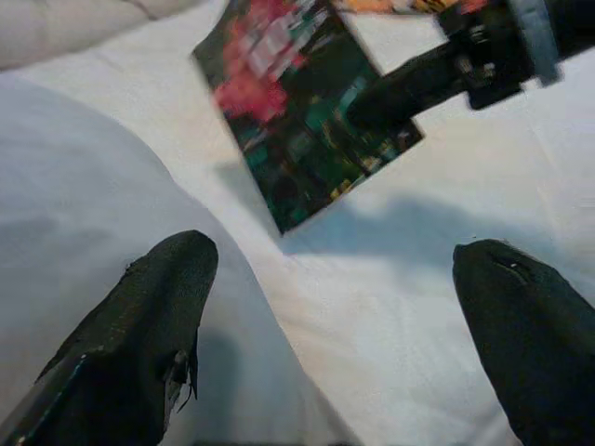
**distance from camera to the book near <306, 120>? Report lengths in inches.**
It's roughly 11.9 inches from the lens.

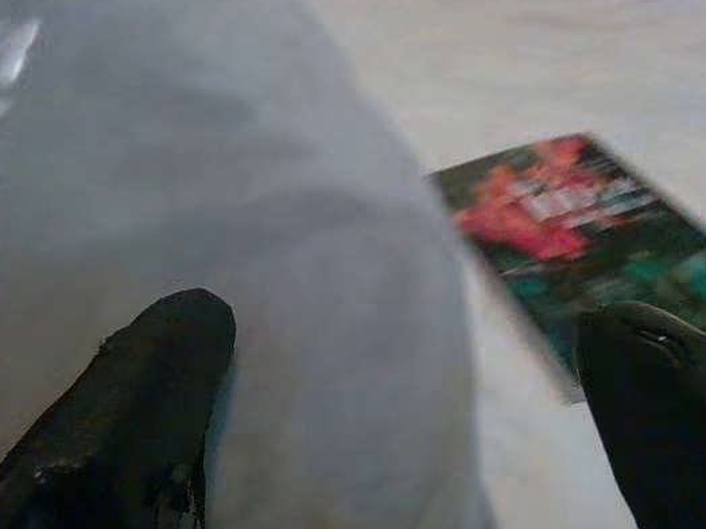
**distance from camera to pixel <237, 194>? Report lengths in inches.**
It's roughly 5.6 inches from the lens.

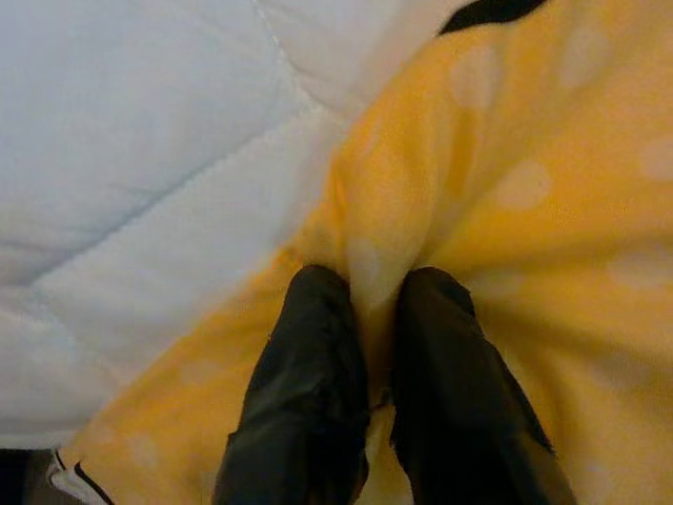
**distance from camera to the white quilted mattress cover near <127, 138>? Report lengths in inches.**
It's roughly 4.0 inches from the lens.

